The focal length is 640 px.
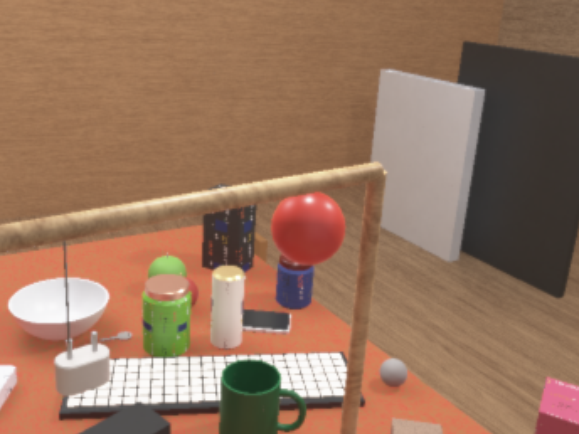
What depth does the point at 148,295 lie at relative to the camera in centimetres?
101.6

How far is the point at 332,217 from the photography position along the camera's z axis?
1.827 feet

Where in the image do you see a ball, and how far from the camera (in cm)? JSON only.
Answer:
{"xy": [308, 227], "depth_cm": 54.8}

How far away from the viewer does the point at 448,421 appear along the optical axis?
95.3cm

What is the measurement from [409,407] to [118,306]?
0.55 meters

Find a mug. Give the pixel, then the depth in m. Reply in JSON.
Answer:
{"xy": [253, 412], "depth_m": 0.834}

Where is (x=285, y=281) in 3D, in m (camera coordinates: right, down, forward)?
(-0.009, 0.122, 1.213)

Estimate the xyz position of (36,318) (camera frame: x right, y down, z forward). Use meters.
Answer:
(-0.440, 0.178, 1.116)

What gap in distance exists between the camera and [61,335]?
104.3 cm

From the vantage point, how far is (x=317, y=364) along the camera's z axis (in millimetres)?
1036

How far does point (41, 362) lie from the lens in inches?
39.95

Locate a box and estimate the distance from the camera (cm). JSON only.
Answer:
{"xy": [229, 238], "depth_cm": 132.4}

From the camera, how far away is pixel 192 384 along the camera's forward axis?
3.158ft

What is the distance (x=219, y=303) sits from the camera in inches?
41.51

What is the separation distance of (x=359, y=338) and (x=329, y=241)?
157 millimetres

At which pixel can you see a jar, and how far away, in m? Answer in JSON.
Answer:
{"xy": [293, 285], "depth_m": 1.209}
